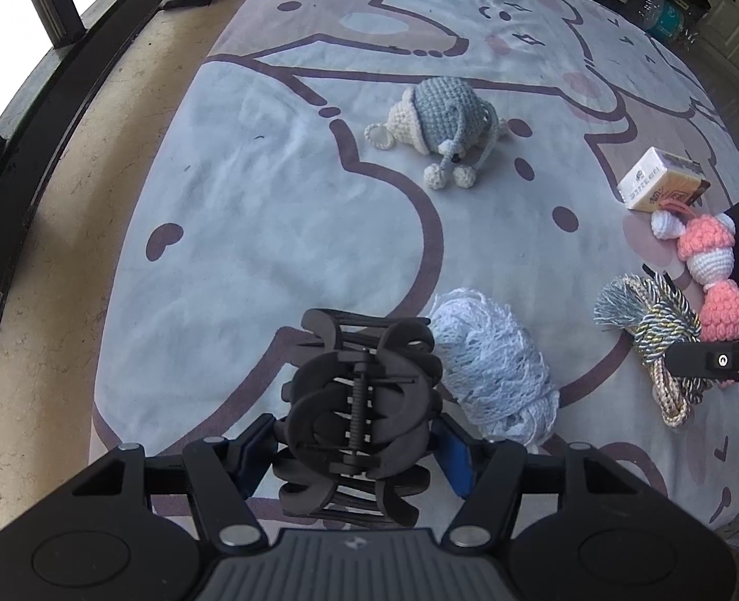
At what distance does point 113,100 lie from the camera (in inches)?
12.58

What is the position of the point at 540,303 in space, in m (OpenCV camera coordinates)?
(0.102, 0.000, 0.218)

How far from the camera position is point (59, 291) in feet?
0.802

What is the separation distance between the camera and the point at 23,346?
0.224 m

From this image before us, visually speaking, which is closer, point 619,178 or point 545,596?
point 545,596

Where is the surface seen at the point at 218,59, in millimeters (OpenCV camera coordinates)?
(-132, -220, 283)

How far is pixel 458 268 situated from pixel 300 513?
15.6 centimetres

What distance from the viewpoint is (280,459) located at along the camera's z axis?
120 millimetres

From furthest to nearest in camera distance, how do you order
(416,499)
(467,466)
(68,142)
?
(68,142) → (416,499) → (467,466)

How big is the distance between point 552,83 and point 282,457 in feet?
1.233

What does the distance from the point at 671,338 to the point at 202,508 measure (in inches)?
9.05

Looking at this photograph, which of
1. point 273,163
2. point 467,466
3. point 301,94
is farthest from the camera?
point 301,94

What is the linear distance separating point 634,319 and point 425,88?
0.185 metres

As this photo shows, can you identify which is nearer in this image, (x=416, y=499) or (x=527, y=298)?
(x=416, y=499)

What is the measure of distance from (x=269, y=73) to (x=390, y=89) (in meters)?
0.098

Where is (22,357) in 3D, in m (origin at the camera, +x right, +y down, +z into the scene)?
(-0.284, 0.040, 0.221)

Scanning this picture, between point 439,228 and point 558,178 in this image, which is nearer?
point 439,228

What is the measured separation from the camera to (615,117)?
0.300 meters

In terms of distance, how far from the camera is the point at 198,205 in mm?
224

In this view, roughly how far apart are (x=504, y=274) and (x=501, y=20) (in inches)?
13.13

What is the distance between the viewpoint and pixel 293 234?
0.717 feet

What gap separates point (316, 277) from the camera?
211 millimetres

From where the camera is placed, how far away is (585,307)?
8.71 inches
